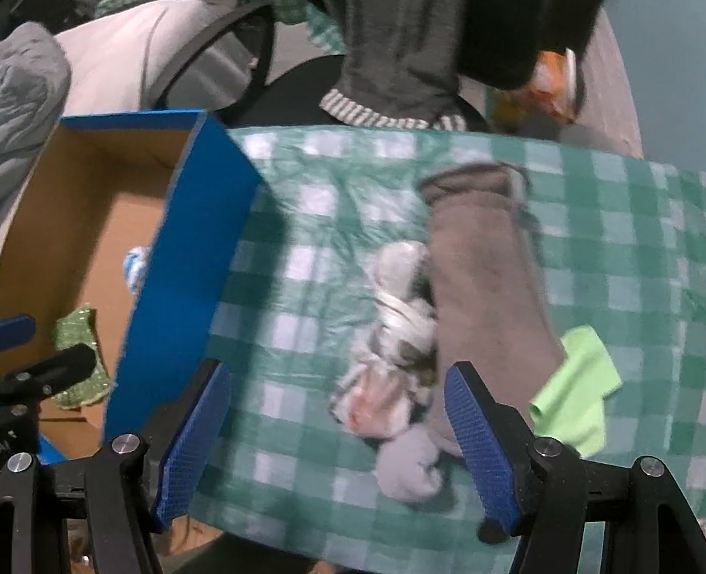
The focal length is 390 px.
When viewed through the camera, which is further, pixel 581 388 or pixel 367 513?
pixel 367 513

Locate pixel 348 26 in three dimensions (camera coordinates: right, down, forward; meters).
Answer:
(-0.002, -0.428, 0.541)

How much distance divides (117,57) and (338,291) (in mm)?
1087

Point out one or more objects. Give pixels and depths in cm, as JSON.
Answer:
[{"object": "lime cloth", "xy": [580, 395], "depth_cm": 24.4}, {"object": "white crumpled cloth", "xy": [396, 342], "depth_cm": 26.0}, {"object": "grey-brown sock", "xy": [485, 278], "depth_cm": 24.7}, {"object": "blue-edged cardboard box", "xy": [188, 266], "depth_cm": 27.4}, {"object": "checkered table", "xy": [668, 253], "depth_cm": 26.7}]

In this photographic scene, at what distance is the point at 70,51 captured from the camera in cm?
93.9

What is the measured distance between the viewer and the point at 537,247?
0.965ft

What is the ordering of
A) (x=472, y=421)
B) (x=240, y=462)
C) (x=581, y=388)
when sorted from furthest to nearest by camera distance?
(x=240, y=462) → (x=581, y=388) → (x=472, y=421)

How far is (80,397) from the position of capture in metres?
0.329

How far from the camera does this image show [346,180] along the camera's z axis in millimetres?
337

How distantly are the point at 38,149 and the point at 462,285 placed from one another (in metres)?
1.208

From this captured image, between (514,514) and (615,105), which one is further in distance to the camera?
(615,105)

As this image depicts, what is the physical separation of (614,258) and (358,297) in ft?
0.734

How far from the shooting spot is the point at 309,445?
29.1 centimetres

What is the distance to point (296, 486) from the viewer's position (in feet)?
0.932

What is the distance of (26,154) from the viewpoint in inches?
30.92

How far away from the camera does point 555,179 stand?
0.304m

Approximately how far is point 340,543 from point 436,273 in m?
0.226

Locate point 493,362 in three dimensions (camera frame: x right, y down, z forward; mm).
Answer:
(91, 50, 239)
